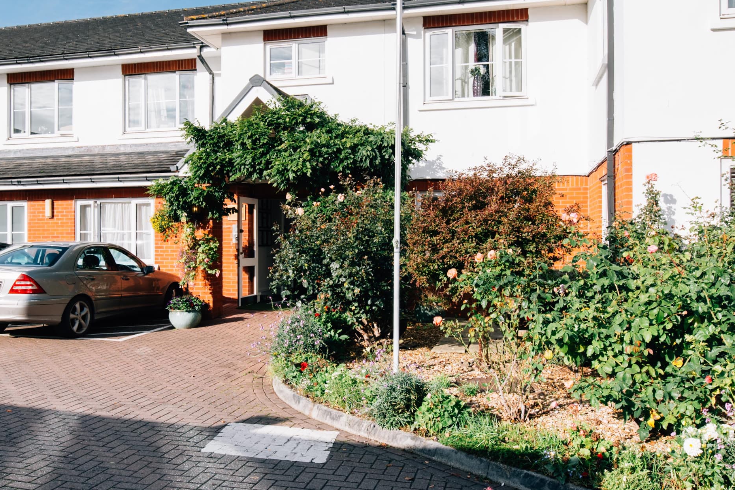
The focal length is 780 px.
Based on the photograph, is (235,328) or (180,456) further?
(235,328)

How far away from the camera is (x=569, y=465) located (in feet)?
18.5

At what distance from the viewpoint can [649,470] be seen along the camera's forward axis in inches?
217

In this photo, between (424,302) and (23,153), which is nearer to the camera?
(424,302)

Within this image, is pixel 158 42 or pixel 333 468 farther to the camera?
pixel 158 42

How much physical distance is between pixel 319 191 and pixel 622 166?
5.27 metres

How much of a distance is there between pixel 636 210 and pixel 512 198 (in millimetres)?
2043

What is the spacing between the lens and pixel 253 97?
1508 cm

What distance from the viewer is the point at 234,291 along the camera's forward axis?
16.6 meters

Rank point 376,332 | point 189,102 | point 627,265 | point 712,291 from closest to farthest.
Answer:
point 712,291 → point 627,265 → point 376,332 → point 189,102

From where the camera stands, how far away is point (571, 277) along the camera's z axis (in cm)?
702

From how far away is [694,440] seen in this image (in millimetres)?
5129

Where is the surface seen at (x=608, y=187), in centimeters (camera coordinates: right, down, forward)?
(355, -88, 1213)

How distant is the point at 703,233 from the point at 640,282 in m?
0.87

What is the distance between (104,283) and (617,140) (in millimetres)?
8620

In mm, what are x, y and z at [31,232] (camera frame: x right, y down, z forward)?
(-7976, -290, 17619)

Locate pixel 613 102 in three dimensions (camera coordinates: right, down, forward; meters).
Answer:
(3.51, -2.08, 11.67)

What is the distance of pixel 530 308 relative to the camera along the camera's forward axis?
7000 mm

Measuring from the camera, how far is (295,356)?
9.08m

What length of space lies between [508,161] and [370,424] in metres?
5.25

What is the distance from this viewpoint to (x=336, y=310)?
979cm

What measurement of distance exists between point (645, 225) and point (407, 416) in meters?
2.78

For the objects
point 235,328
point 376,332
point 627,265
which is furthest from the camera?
point 235,328
